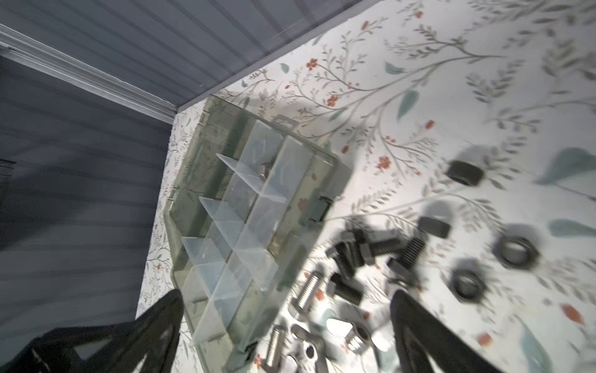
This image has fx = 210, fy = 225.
Assuming grippers parked at each side edge of the image and the closer one picks things up, will the right gripper pick up the black nut at x=516, y=253?
=> yes
If the image is given a quarter turn clockwise, would the black nut at x=516, y=253 end up below or above the grey screw at x=299, y=306?
=> below
Suppose the black nut at x=516, y=253 and the dark threaded screw at x=336, y=251 were aligned directly in front of the lens, one behind the other. Which would hide the other, the black nut at x=516, y=253 or the dark threaded screw at x=336, y=251?
=> the black nut
